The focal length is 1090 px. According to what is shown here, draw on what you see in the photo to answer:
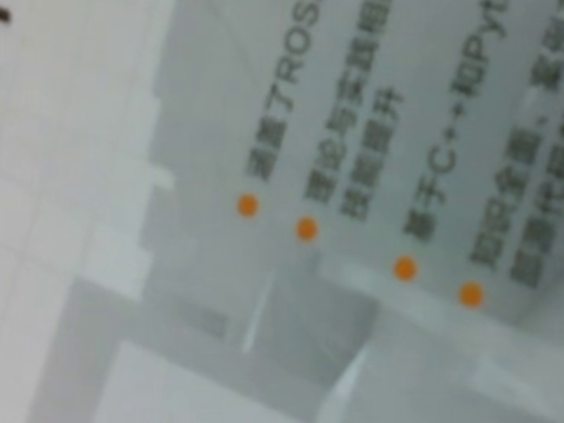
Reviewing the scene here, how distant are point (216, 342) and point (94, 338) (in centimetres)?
1.7

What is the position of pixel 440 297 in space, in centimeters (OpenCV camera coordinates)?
(1.7, 0.9, 11.7)

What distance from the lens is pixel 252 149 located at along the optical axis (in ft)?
0.421

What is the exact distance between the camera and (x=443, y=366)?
117mm

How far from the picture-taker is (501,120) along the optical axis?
115 mm

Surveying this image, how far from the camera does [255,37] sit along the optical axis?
0.129 metres

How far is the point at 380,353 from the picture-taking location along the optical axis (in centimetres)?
12.0

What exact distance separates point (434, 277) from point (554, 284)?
0.51 inches

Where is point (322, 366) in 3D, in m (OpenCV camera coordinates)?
(0.005, 0.018, 0.124)

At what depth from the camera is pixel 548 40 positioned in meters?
0.113

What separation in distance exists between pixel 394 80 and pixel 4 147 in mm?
54

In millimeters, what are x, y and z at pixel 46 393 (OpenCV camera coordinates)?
(-29, 23, 141)

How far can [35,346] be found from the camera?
0.142 metres

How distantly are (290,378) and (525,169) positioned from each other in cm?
3.6

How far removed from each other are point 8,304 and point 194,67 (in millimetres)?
39

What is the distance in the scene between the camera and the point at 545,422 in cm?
11.3

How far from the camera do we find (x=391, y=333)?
0.120 metres
